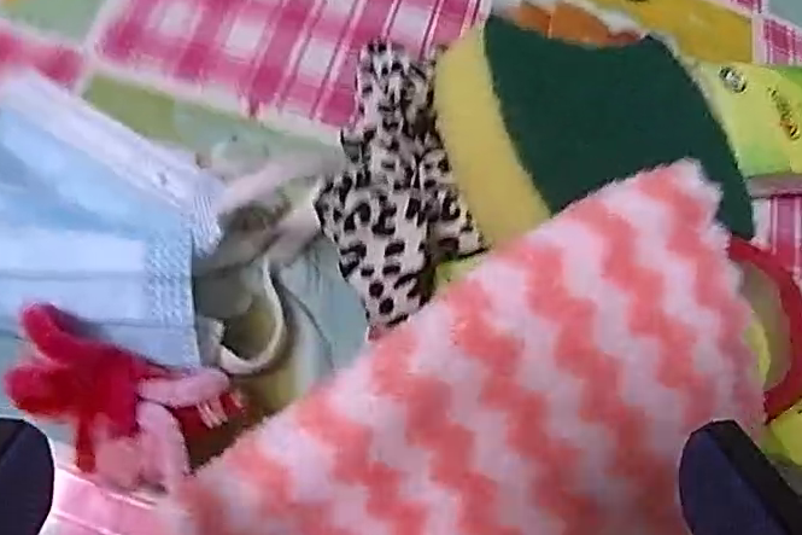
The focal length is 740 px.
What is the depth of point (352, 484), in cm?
14.7
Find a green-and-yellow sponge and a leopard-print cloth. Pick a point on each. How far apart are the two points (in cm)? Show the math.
Green-and-yellow sponge: pixel (587, 111), depth ≈ 18.9 cm
Leopard-print cloth: pixel (393, 205), depth ≈ 18.1 cm
Difference in the image plane ≈ 5.8 cm
Depth difference = 18.9 − 18.1 = 0.8 cm
Straight-line distance = √(difference in the image plane² + depth difference²) = √(5.8² + 0.8²) = 5.9 cm
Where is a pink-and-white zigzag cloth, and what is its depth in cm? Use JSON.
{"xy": [487, 494], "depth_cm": 14.5}
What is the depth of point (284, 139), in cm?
23.5
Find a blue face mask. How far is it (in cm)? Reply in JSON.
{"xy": [62, 217], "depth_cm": 19.0}
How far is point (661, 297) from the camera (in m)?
0.150
